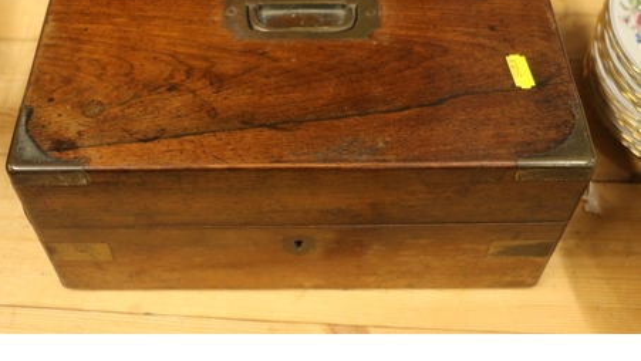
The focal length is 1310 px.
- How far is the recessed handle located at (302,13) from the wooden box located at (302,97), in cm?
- Somewhere around 6.8 centimeters.
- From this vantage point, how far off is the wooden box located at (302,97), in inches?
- It's about 28.7 inches away.
